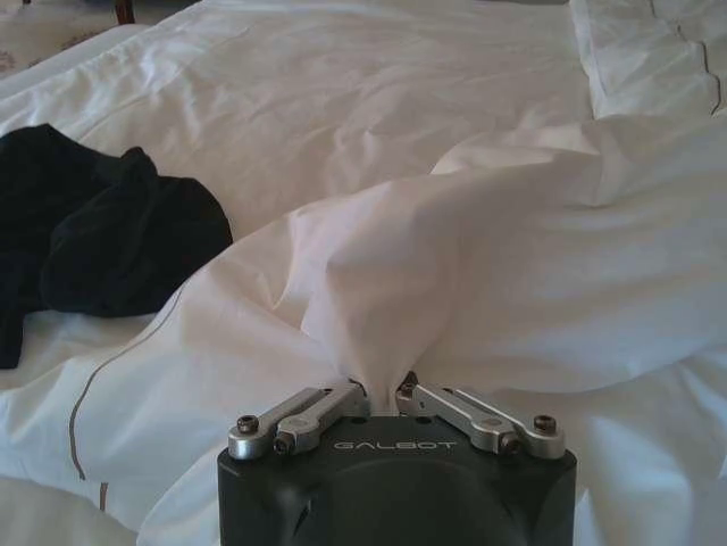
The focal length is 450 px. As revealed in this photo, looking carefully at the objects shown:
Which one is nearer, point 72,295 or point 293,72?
point 72,295

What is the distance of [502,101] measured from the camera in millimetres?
837

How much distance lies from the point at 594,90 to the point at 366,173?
533 millimetres

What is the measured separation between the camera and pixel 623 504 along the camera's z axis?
10.26 inches

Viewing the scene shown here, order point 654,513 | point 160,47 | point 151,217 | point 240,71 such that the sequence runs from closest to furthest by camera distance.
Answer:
point 654,513, point 151,217, point 240,71, point 160,47

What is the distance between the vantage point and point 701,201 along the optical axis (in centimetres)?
29.2

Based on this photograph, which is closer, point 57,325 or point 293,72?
point 57,325

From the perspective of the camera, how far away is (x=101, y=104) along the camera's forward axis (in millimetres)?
821

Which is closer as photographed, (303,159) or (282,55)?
(303,159)

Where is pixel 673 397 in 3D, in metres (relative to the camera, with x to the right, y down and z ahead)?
(0.212, 0.082, 0.295)

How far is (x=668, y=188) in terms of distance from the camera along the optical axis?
29.4cm

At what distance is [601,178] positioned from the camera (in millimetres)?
284

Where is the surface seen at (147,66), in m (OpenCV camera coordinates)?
(-0.456, -0.453, 0.957)

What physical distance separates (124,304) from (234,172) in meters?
0.283

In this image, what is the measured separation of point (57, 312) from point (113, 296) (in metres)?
0.079

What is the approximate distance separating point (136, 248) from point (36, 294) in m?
0.113

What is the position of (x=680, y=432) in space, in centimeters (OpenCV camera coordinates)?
(20.5, 10.0, 27.8)

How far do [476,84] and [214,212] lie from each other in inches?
23.19

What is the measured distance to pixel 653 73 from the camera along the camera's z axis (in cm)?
78.7

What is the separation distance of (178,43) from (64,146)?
57.6cm

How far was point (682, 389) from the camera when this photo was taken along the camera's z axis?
0.990 feet

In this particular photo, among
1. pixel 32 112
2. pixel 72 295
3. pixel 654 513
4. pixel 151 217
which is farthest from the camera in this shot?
pixel 32 112

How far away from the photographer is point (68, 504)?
1.161ft
